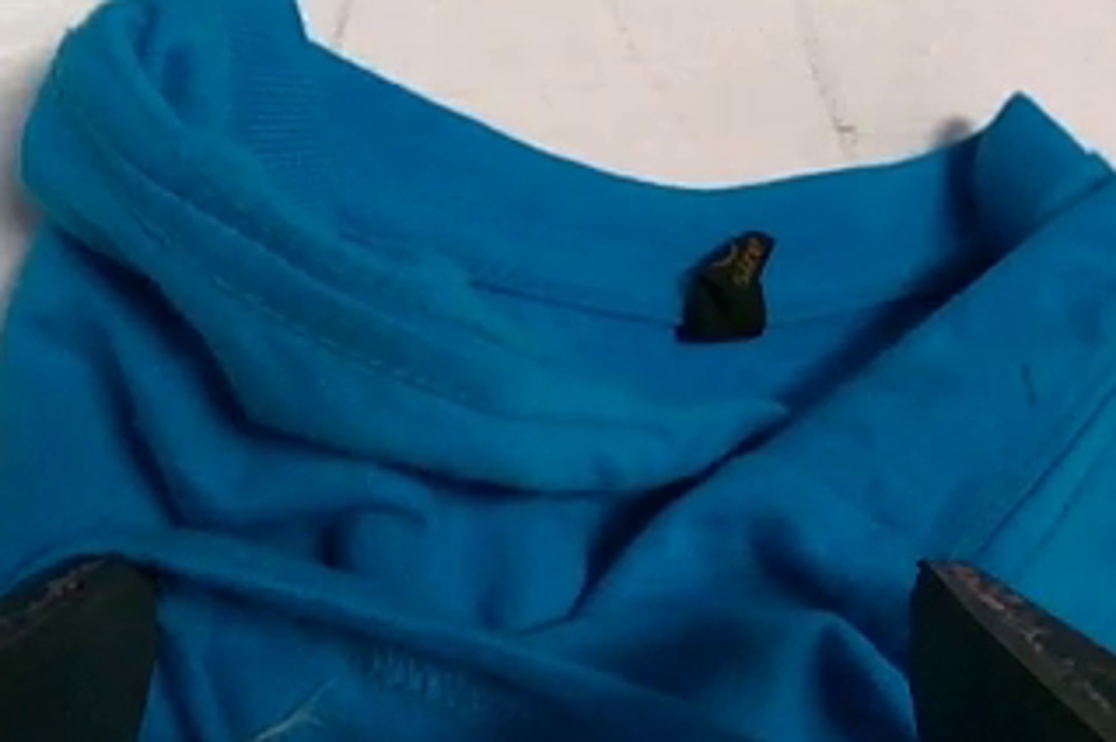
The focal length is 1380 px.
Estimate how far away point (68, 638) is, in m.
0.129
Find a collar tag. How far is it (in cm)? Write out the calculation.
Pixel: (725, 285)
Opposite edges: (720, 341), (730, 240)
Size in the image = √((730 − 720)² + (341 − 240)²) = 101 px
Actual size ≈ 1.4 cm
Distance = focal length × actual size ÷ size in the image = 1380 × 1.4 ÷ 101 = 19.1 cm
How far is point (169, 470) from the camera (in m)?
0.145
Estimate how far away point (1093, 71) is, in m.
0.279
